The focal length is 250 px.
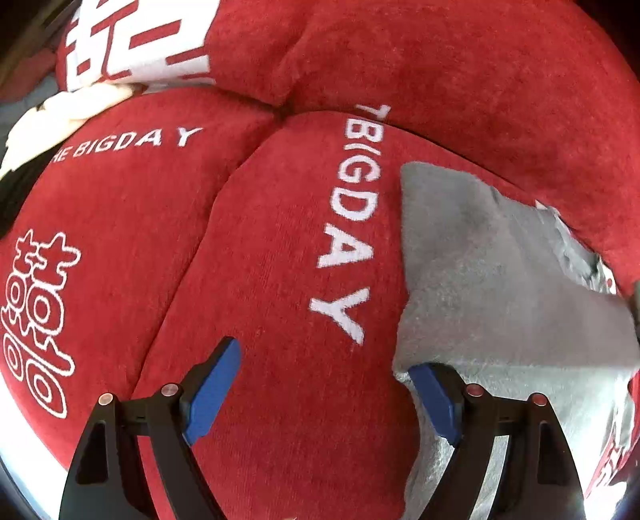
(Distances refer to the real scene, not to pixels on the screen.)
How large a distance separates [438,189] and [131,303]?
0.782 ft

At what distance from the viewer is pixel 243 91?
20.2 cm

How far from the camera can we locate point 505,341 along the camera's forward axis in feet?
0.29

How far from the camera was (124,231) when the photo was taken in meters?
0.15

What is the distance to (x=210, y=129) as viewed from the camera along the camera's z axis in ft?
0.67

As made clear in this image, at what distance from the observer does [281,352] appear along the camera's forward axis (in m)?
0.14

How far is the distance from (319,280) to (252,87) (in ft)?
0.70

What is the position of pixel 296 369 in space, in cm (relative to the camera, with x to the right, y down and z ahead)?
(-1.4, 5.7, 13.3)

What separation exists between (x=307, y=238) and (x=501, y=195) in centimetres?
18.6

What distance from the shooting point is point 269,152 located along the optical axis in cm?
20.8

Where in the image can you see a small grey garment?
(488, 288)

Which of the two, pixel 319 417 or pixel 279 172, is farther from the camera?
pixel 279 172

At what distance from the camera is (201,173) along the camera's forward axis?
7.50 inches

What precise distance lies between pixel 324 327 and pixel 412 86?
0.670 ft

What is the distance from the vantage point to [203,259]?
0.536 feet

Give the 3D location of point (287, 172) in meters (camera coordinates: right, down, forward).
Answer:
(-0.028, -0.082, 0.192)

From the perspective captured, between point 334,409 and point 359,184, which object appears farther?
point 359,184
